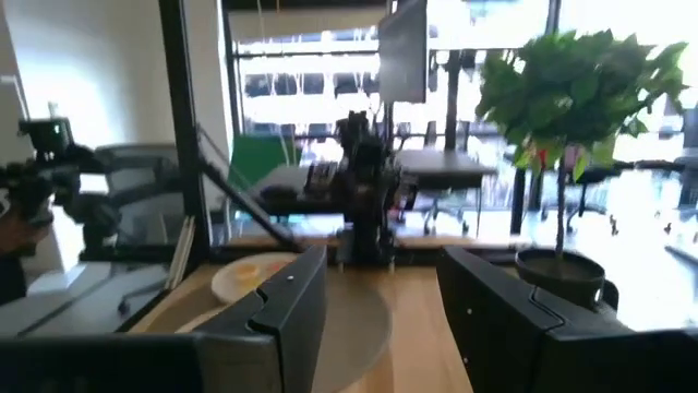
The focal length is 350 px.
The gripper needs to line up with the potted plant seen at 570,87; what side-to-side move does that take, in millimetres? Right: 245 millimetres
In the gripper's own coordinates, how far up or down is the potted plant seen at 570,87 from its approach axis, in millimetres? Up: 32 millimetres
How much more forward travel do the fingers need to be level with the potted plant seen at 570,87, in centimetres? Approximately 34 centimetres
